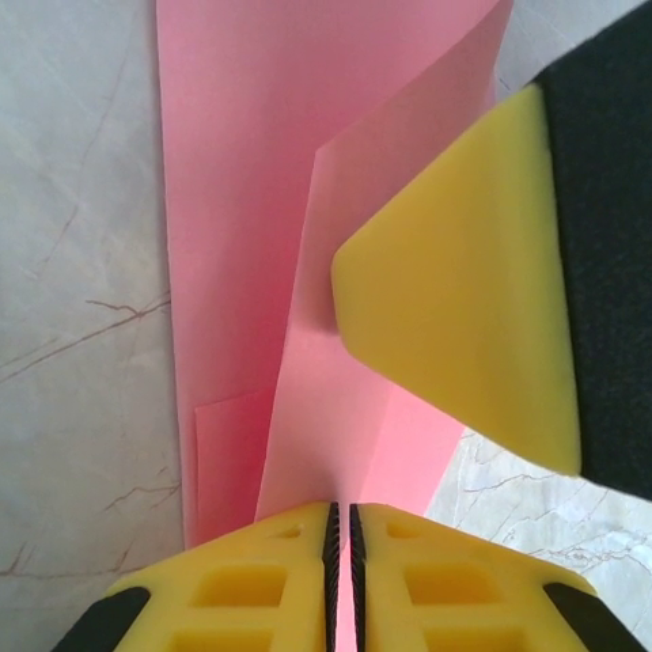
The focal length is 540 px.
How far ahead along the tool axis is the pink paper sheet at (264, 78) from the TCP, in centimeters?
Roughly 3.9 centimeters.

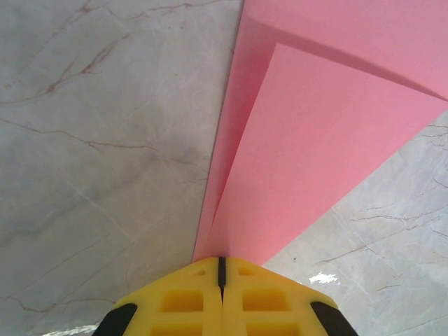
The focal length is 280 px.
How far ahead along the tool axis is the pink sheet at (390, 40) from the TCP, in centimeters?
Roughly 3.2 centimeters.

